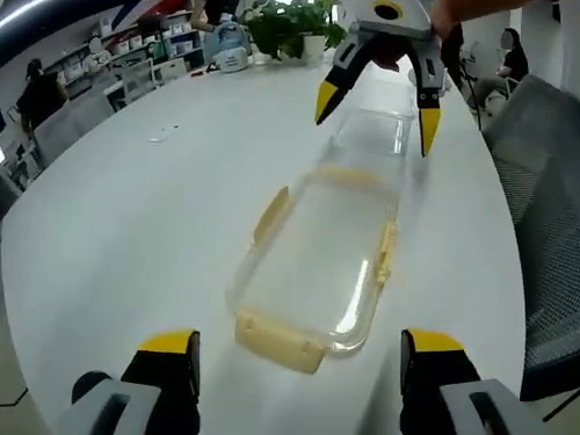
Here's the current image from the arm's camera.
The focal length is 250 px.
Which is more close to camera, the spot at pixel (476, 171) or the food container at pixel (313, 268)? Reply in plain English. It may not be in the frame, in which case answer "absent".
The food container at pixel (313, 268) is the nearer one.

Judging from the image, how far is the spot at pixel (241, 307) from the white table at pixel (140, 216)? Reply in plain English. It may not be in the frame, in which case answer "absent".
It comes to 19.1 cm.

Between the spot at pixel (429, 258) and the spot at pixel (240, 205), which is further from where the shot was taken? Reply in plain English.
The spot at pixel (240, 205), by depth.

